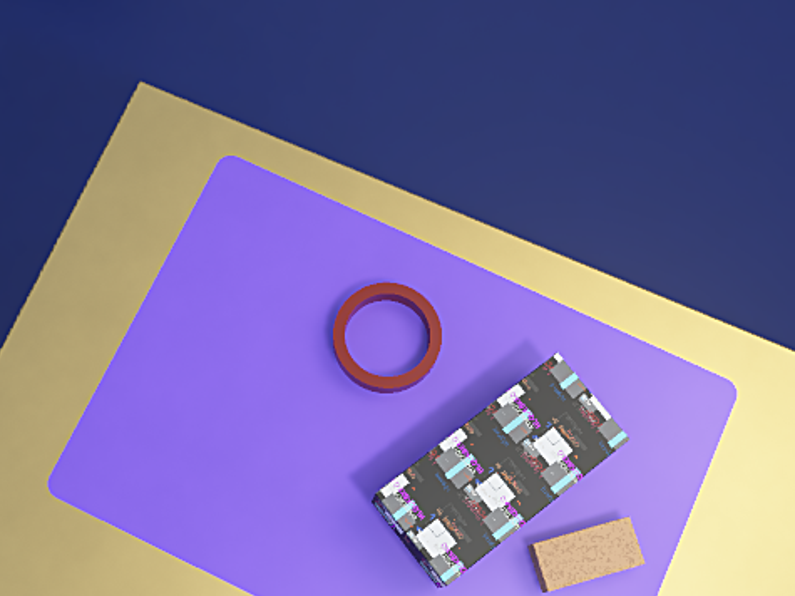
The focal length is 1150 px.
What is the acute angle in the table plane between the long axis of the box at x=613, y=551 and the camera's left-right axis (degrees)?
17°
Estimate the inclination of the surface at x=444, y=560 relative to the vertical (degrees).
89°
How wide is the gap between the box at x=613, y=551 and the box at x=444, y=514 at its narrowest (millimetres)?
19 mm
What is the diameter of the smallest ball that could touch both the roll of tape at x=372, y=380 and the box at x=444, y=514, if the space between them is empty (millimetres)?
58 mm
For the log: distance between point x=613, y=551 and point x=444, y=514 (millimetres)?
156 mm
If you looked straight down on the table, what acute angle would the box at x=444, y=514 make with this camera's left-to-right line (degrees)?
38°
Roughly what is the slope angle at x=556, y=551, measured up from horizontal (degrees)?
0°
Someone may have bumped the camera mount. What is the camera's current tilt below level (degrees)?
74°
